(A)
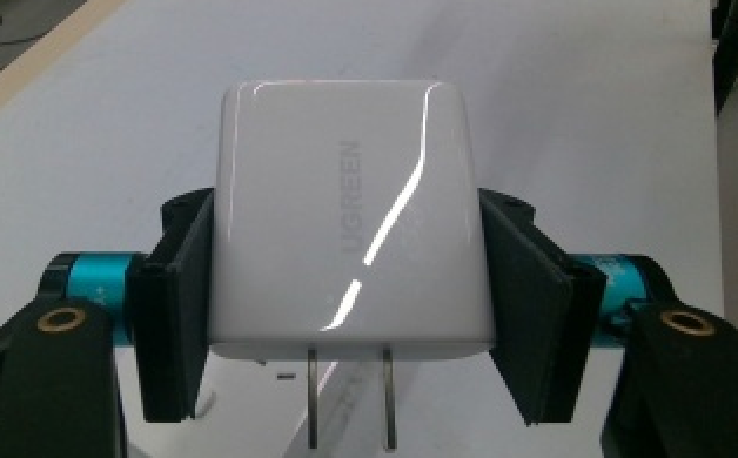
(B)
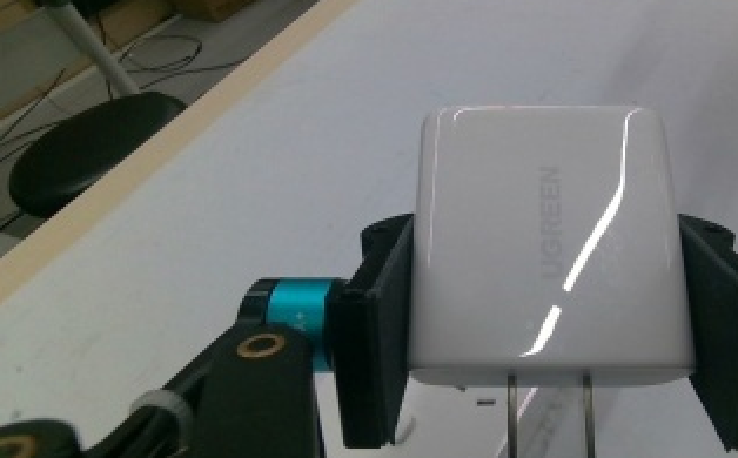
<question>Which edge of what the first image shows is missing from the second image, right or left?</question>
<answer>right</answer>
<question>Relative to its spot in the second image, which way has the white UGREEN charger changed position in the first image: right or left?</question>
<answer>left</answer>
